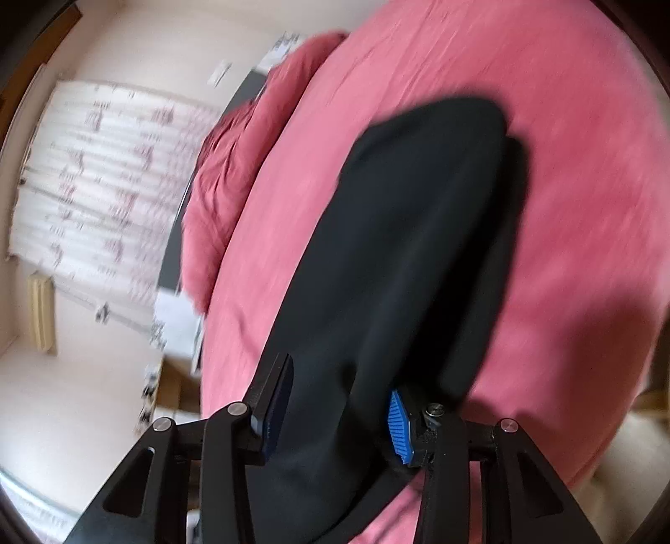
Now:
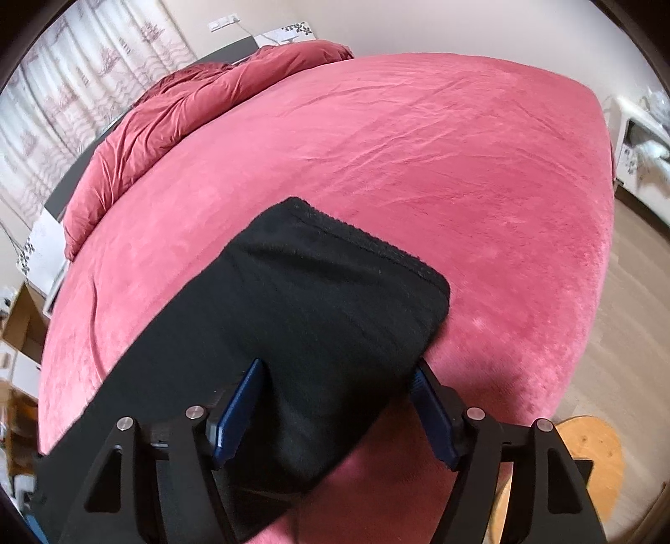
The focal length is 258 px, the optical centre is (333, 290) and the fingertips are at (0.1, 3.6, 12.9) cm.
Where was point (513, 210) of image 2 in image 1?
[530, 53]
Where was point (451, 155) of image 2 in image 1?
[465, 48]
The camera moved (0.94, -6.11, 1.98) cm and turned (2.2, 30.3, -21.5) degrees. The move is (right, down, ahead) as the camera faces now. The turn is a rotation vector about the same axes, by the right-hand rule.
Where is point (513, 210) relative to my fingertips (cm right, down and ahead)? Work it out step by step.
Same point in image 1: (530, 53)
Lens distortion: too large to triangulate
Depth by eye: about 14.7 cm
Right of the camera: about 13.0 cm
Down from the camera: about -5.8 cm
Offset = (right, down, depth) - fingertips = (13.0, -5.8, 14.7) - (0.1, 3.6, 12.9) = (12.9, -9.4, 1.8) cm
Between the fingers? no
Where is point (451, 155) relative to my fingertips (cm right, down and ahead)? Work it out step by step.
Same point in image 1: (465, 48)
Lens distortion: too large to triangulate
Depth by eye: about 20.1 cm
Right of the camera: about 11.1 cm
Down from the camera: about -12.8 cm
Offset = (right, down, depth) - fingertips = (11.1, -12.8, 20.1) - (0.1, 3.6, 12.9) = (11.0, -16.4, 7.2) cm
Between the fingers? no
